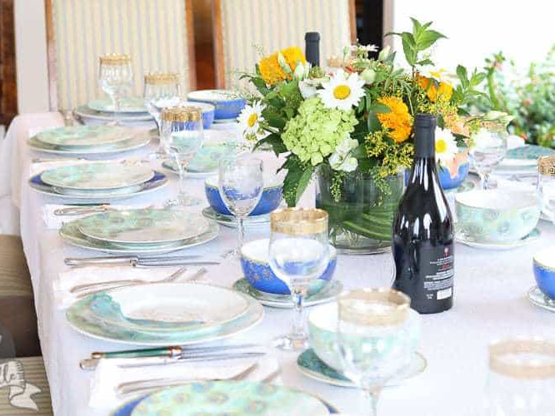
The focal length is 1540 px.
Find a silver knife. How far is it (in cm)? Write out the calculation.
Pixel: (170, 360)
Endpoints: (80, 365), (265, 354)
Apparent span = sqrt((265 - 80)**2 + (365 - 354)**2) = 185 px
True span ~ 24.4 cm
Depth = focal length * true span / apparent span = 1540 * 24.4 / 185 = 203.1 cm
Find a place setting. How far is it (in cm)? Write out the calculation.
Pixel: (98, 180)
Endpoints: (28, 182), (167, 179)
Apparent span = sqrt((167 - 28)**2 + (182 - 179)**2) = 139 px
True span ~ 26.7 cm
Depth = focal length * true span / apparent span = 1540 * 26.7 / 139 = 295.8 cm
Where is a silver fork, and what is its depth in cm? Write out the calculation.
Pixel: (176, 382)
Endpoints: (114, 388), (256, 368)
Apparent span = sqrt((256 - 114)**2 + (388 - 368)**2) = 143 px
True span ~ 18.2 cm
Depth = focal length * true span / apparent span = 1540 * 18.2 / 143 = 196.0 cm
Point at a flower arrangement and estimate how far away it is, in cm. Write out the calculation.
Pixel: (359, 126)
Endpoints: (257, 146), (484, 96)
Apparent span = sqrt((484 - 257)**2 + (146 - 96)**2) = 232 px
True span ~ 36.7 cm
Depth = focal length * true span / apparent span = 1540 * 36.7 / 232 = 243.6 cm
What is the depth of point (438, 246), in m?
2.191
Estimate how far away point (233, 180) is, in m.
2.408
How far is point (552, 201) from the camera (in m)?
2.457
